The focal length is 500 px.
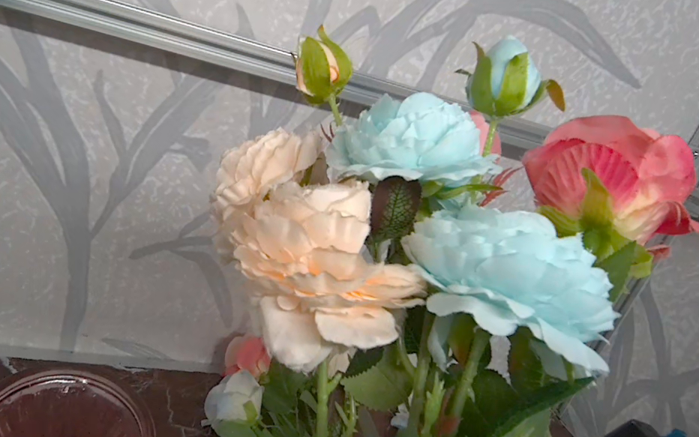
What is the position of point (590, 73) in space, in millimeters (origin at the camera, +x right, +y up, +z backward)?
(300, 177, -738)

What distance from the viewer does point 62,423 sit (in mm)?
283

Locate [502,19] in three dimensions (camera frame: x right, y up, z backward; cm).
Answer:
(17.3, 22.3, -65.5)

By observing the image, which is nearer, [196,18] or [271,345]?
[271,345]

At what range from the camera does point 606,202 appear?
0.271 metres

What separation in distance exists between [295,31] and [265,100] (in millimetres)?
77

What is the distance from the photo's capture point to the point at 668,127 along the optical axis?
828 mm

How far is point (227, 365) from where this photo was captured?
66.2 cm

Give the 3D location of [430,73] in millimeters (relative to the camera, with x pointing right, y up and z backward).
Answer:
(89, 166, -646)

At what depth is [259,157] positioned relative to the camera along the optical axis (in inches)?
9.17

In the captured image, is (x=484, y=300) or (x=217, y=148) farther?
(x=217, y=148)

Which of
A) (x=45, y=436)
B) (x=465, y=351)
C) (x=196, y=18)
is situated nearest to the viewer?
(x=465, y=351)

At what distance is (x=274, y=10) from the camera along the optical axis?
0.537m

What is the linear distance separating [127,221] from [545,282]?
503 millimetres

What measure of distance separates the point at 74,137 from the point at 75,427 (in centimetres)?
32.5

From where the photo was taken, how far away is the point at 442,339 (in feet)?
0.709

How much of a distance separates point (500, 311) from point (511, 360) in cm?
4.5

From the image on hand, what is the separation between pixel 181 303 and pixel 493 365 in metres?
0.497

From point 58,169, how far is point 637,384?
2.907 ft

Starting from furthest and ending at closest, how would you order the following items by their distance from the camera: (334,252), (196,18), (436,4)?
(436,4) → (196,18) → (334,252)

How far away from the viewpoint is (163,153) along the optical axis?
550 mm

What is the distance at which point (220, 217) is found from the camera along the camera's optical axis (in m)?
0.245

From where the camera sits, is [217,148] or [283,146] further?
[217,148]
